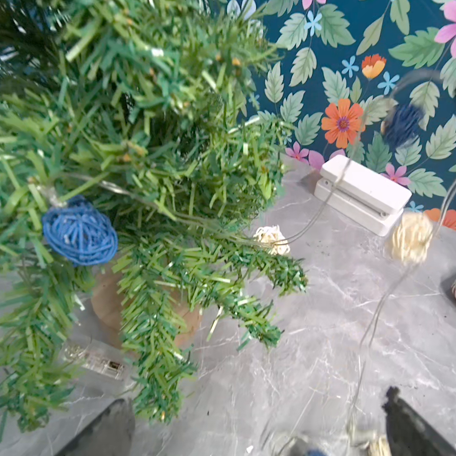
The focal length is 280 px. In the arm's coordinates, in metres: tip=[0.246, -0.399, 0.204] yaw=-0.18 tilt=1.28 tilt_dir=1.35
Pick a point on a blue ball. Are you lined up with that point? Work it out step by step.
Blue ball: at (78, 231)
Where the gripper would land if lowered straight down: below the image
Error right in the image ≈ -0.080 m
Error up in the image ≈ 0.058 m
Image right, in the arm's axes = (cos(yaw), sin(yaw)) = (cos(-0.18), sin(-0.18)) = (0.984, -0.179)
Image up, in the arm's axes = (-sin(yaw), cos(yaw)) = (0.179, 0.984)
Move = error right * image right + error up * image up = -0.080 * (0.984, -0.179) + 0.058 * (0.179, 0.984) = (-0.068, 0.071) m
Target = tip + move = (0.246, -0.399) + (-0.068, 0.071) = (0.178, -0.328) m
Length of the move = sqrt((-0.068)^2 + 0.071^2) = 0.098 m
Lined up (within 0.02 m)? 0.098 >= 0.02, so no
